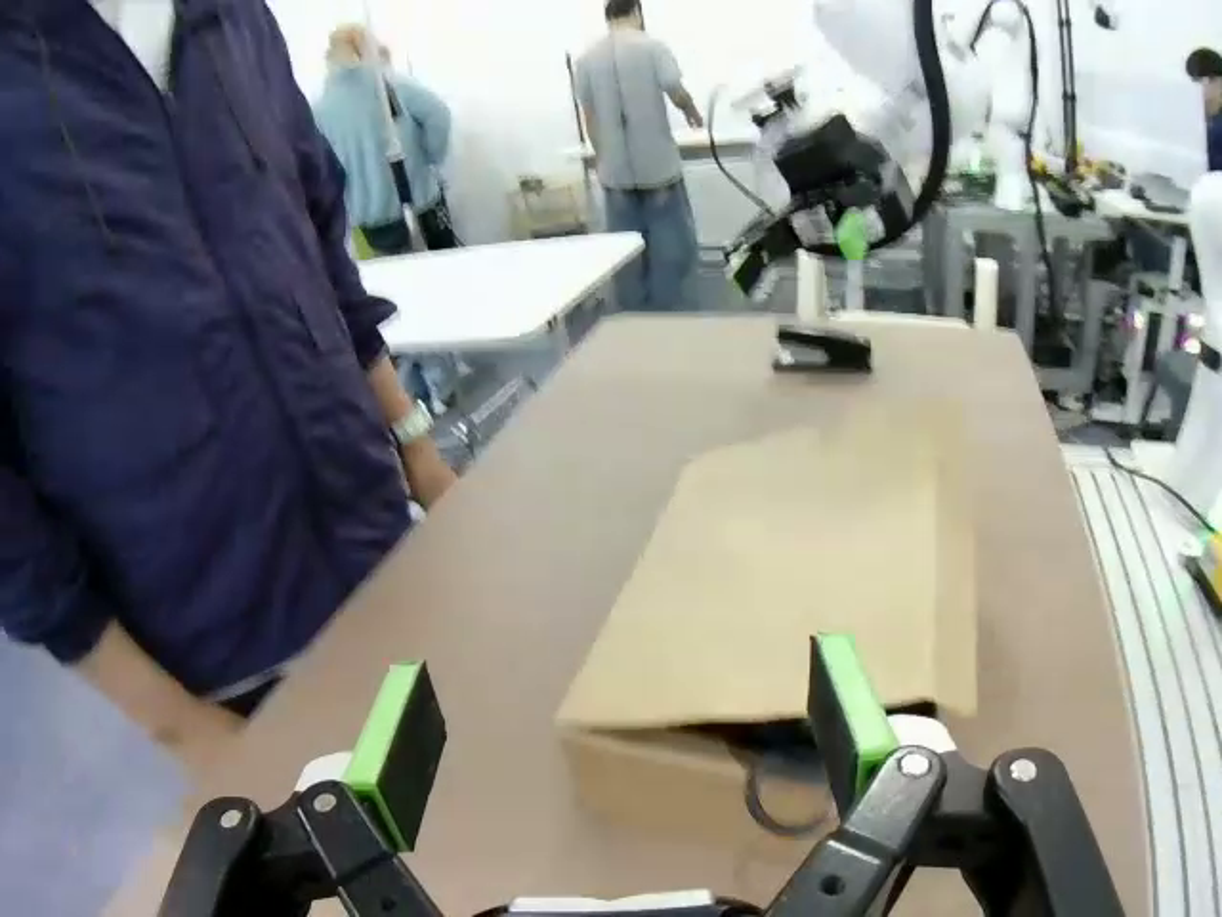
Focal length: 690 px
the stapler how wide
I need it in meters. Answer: 0.055m
